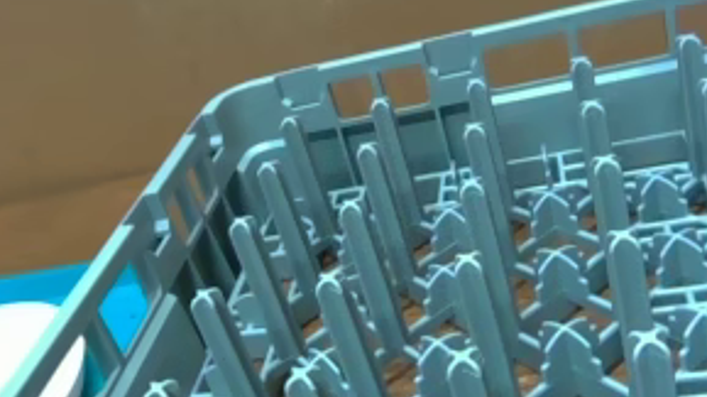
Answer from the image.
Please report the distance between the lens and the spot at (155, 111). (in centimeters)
67.3 centimeters
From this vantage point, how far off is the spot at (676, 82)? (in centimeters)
44.2 centimeters
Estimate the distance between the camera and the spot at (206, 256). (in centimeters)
42.8 centimeters
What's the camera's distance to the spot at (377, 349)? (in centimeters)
37.9 centimeters
